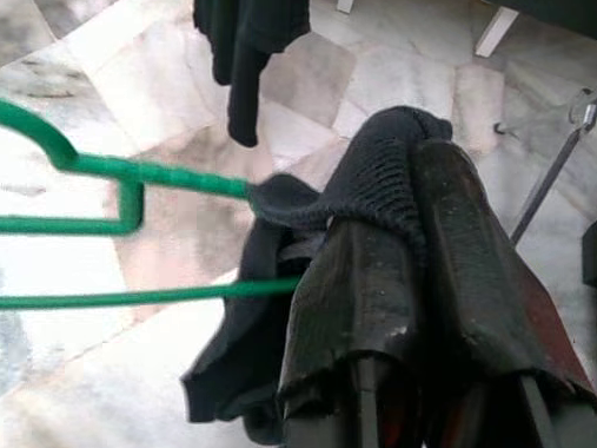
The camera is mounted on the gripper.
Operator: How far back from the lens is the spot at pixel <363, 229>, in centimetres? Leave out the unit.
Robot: 6.5
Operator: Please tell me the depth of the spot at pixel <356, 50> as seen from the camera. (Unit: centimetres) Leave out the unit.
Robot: 118.2
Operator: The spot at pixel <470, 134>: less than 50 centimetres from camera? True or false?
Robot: false
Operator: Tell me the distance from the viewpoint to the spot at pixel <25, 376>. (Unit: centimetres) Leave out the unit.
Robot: 78.5
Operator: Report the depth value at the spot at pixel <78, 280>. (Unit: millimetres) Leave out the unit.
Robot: 858
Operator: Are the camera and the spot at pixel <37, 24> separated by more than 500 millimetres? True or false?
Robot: true
